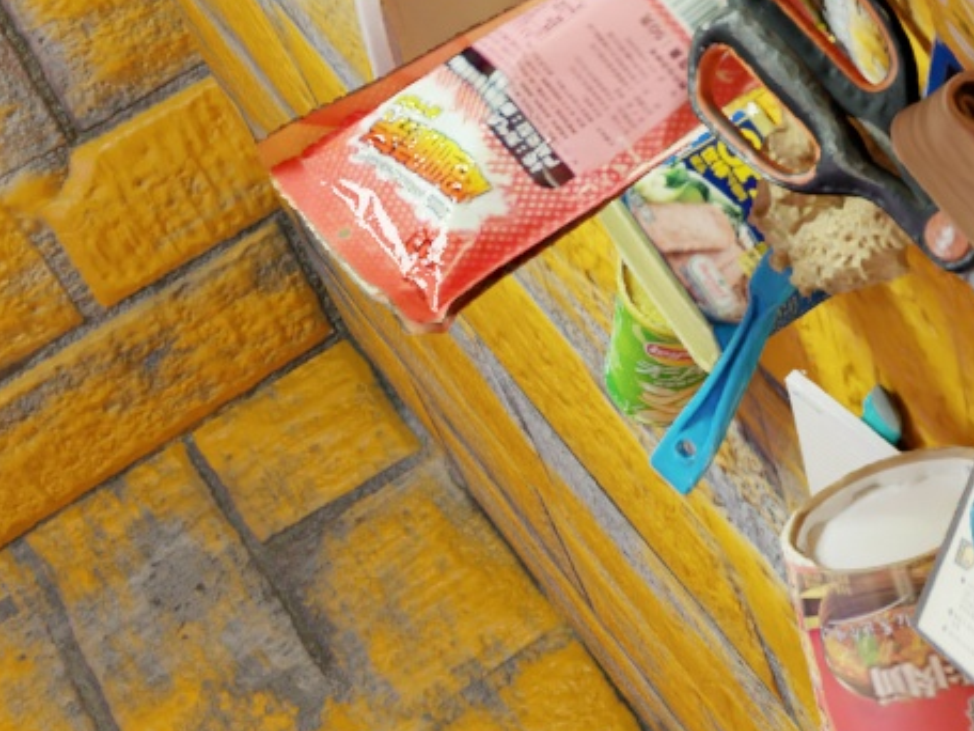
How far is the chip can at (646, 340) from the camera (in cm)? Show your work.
Opposite edges: (617, 273), (701, 385)
Real size parallel to the image plane ≈ 8.0 cm
Size in the image = sqrt((701 - 617)^2 + (385 - 273)^2) = 140 px
Focal length ≈ 1960 px
Depth = focal length * real size / size in the image = 1960 * 8.0 / 140 = 112.0 cm
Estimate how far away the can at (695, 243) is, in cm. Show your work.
Opposite edges: (599, 215), (716, 364)
Real size parallel to the image plane ≈ 8.6 cm
Size in the image = sqrt((716 - 599)^2 + (364 - 215)^2) = 189 px
Depth = focal length * real size / size in the image = 1960 * 8.6 / 189 = 89.2 cm
